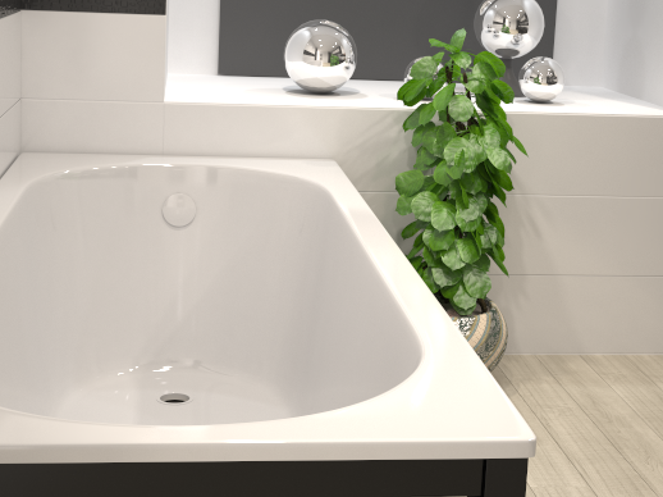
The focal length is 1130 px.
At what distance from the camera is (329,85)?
3924mm

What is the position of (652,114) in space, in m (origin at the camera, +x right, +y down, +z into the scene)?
(1.09, -0.46, 3.86)

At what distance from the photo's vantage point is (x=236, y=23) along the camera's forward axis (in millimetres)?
4385

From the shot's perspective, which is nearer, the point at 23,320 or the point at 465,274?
the point at 23,320

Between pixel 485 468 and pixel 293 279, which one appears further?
pixel 293 279

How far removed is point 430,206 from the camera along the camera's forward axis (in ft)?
11.4

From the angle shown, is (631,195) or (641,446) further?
(631,195)

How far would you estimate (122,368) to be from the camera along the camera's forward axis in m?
3.54

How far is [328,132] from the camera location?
371cm

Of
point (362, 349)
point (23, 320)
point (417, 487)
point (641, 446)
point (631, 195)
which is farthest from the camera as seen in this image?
point (631, 195)

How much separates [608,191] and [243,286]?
130 cm

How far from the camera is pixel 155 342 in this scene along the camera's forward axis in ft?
11.8

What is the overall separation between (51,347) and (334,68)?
1.35 m

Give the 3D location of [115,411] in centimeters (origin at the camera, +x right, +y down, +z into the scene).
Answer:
(-61, 46, 327)

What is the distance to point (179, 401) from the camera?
136 inches

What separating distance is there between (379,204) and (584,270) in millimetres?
759

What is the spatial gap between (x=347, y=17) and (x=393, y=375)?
2.52 metres

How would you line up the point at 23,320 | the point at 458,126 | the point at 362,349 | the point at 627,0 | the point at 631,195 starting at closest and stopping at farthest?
1. the point at 362,349
2. the point at 23,320
3. the point at 458,126
4. the point at 631,195
5. the point at 627,0

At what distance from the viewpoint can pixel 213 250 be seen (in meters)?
3.57

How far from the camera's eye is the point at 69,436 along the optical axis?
1.57m

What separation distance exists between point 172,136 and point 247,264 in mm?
494

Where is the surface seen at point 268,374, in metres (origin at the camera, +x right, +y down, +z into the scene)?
(-0.19, 0.38, 3.50)

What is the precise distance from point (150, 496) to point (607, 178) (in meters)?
2.63
